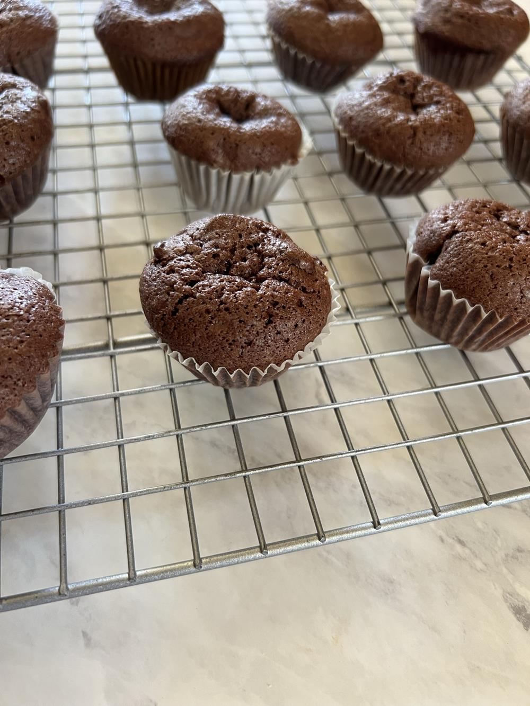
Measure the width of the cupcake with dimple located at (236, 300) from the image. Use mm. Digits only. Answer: 60
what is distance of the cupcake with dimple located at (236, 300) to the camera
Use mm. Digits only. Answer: 236
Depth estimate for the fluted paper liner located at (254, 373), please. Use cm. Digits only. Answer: 24.1
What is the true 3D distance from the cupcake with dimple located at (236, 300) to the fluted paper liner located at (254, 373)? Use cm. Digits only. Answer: 2.3
